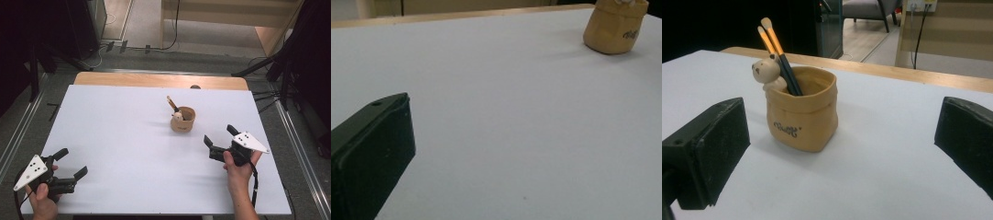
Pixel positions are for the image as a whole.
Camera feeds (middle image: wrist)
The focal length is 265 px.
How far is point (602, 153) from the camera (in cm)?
21.5
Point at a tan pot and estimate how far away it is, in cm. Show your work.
Position in the image: (615, 24)
Endpoints: (604, 52), (621, 4)
Size in pixels = sqrt((621 - 604)^2 + (52 - 4)^2) = 51 px
Physical size ≈ 7.0 cm
Distance from the camera = focal length * physical size / size in pixels = 265 * 7.0 / 51 = 36.4 cm
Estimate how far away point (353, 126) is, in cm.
6.7
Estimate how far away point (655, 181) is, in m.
0.20
